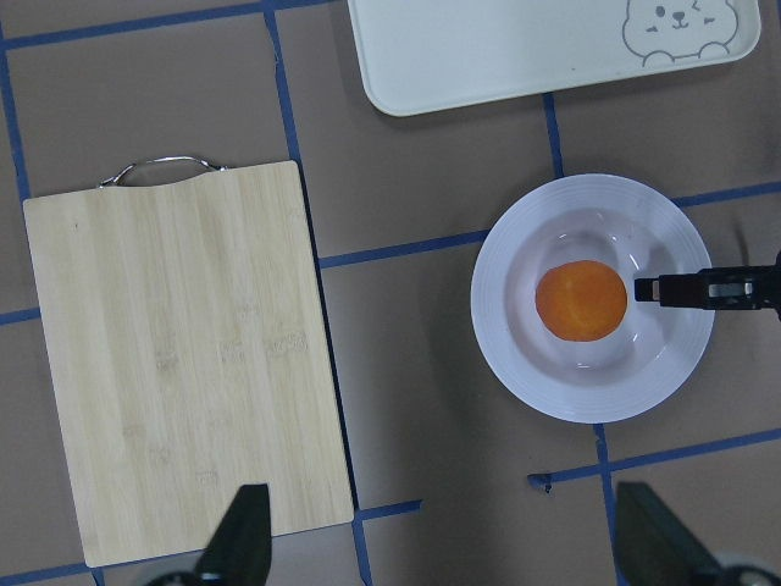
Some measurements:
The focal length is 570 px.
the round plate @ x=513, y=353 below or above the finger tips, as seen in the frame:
above
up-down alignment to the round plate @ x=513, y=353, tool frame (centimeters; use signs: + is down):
3.4
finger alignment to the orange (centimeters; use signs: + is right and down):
[13.9, -1.8]
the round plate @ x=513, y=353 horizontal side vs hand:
right
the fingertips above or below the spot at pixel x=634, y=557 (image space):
above
